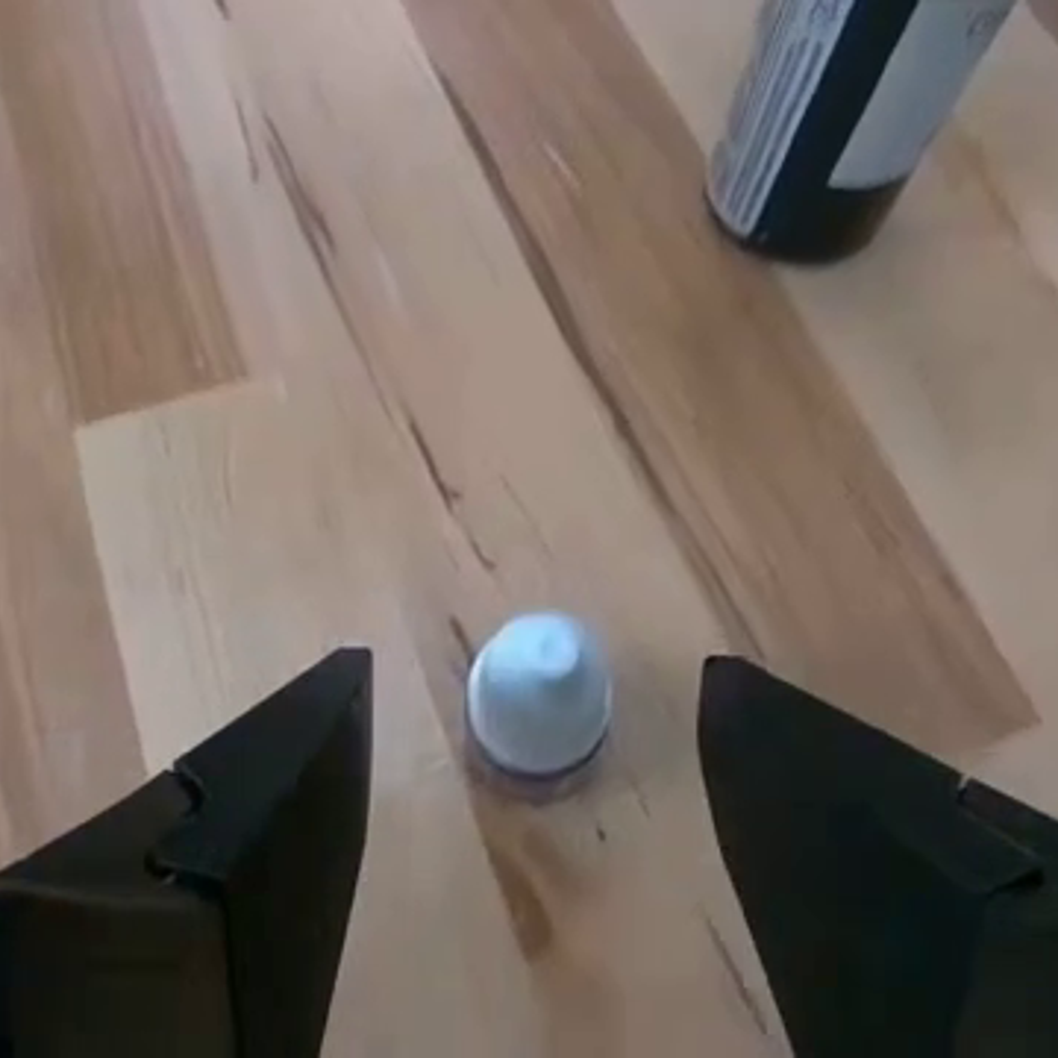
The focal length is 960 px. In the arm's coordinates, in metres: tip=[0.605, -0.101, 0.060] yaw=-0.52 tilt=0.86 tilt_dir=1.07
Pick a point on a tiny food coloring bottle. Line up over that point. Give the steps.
Tiny food coloring bottle: pixel (539, 700)
Where the gripper would land: (556, 703)
Error right in the picture ≈ -0.002 m
Error up in the picture ≈ -0.004 m
Picture right, in the arm's axes = (cos(yaw), sin(yaw)) = (cos(-0.52), sin(-0.52)) = (0.868, -0.497)
Picture up, in the arm's axes = (-sin(yaw), cos(yaw)) = (0.497, 0.868)
Move = error right * picture right + error up * picture up = -0.002 * (0.868, -0.497) + (-0.004) * (0.497, 0.868) = (-0.004, -0.002) m
New position = tip + move = (0.605, -0.101) + (-0.004, -0.002) = (0.601, -0.103) m
Distance to move = sqrt((-0.004)^2 + (-0.002)^2) = 0.004 m
Lined up before the move (within 0.02 m)? 0.004 < 0.02, so yes
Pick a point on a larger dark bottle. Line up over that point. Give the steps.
Larger dark bottle: pixel (847, 107)
Where the gripper would land: (556, 703)
Error right in the picture ≈ 0.048 m
Error up in the picture ≈ 0.092 m
Picture right, in the arm's axes = (cos(yaw), sin(yaw)) = (cos(-0.52), sin(-0.52)) = (0.868, -0.497)
Picture up, in the arm's axes = (-sin(yaw), cos(yaw)) = (0.497, 0.868)
Move = error right * picture right + error up * picture up = 0.048 * (0.868, -0.497) + 0.092 * (0.497, 0.868) = (0.087, 0.056) m
New position = tip + move = (0.605, -0.101) + (0.087, 0.056) = (0.692, -0.045) m
Distance to move = sqrt(0.087^2 + 0.056^2) = 0.103 m
Lined up before the move (within 0.02 m)? 0.103 >= 0.02, so no
